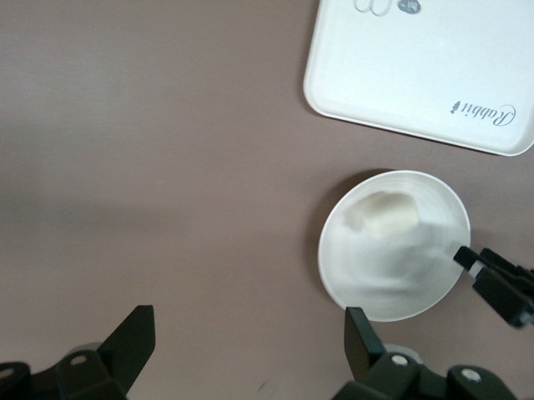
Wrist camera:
### When adding a border on one side to centre the tray at column 440, row 71, which side gets the border, right or left?
A) left
B) right
B) right

### Which way should the camera pan to push the tray at column 440, row 71 out of the frame as quickly as possible: left or right?
A) left
B) right
A) left

### Does the plate at column 394, row 275 come after or before the image centre in a right-to-left scan?
A) after
B) before
B) before

